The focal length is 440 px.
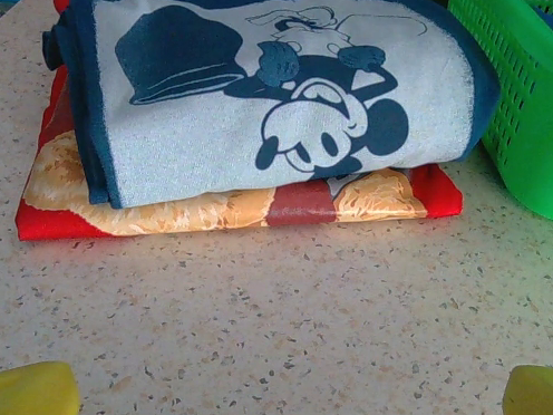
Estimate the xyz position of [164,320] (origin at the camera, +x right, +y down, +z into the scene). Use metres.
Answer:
(-0.048, 0.048, 0.183)

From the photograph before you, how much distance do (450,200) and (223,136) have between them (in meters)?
0.129

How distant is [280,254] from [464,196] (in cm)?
12.2

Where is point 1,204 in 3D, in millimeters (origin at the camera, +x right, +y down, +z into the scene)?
(-140, -1, 221)

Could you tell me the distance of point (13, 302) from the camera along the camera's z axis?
0.183 meters

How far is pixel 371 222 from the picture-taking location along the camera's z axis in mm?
236

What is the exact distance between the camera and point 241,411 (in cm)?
16.0

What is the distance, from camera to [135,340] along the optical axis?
0.176 meters

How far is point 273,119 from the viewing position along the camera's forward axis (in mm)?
191

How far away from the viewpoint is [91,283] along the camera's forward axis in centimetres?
19.3

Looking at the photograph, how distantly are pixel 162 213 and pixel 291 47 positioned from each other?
0.098m

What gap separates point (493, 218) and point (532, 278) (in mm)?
42

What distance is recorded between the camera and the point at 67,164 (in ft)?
0.683

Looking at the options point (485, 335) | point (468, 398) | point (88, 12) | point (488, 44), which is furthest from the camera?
point (488, 44)

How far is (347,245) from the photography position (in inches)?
8.76

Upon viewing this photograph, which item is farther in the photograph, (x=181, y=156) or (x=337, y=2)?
(x=337, y=2)

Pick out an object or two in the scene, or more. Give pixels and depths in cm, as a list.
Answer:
- folded red t-shirt (228, 209): 21.1 cm
- green basket (551, 128): 20.9 cm

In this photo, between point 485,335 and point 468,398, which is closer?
point 468,398
